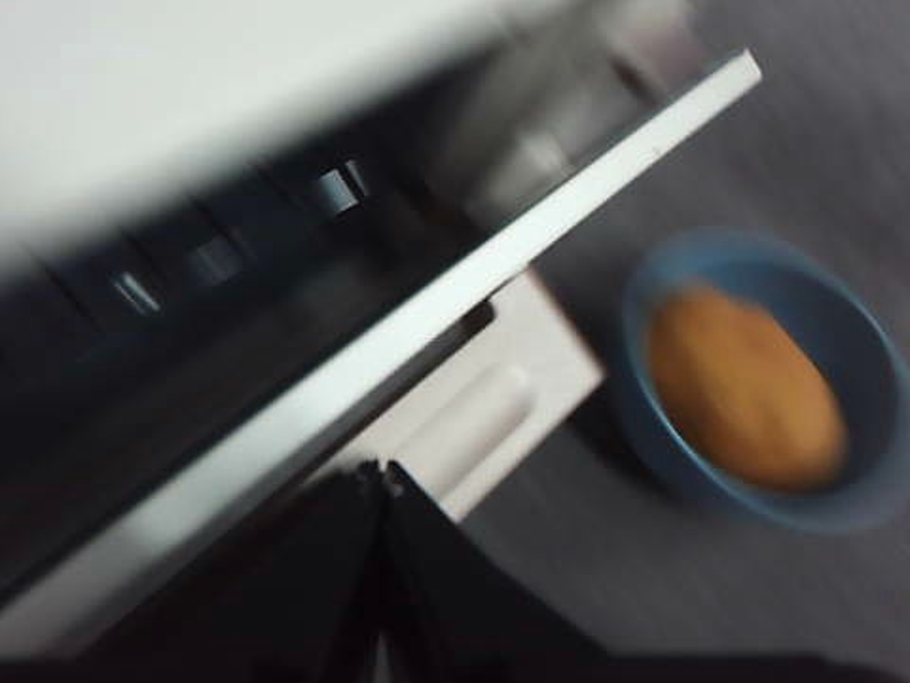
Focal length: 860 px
Question: After the wrist spins the camera 180 degrees about its viewing axis, where does the potato appear, left or right?
Answer: Left

Question: Reading the camera's view from left to right, is the gripper reached after the potato?
Answer: No

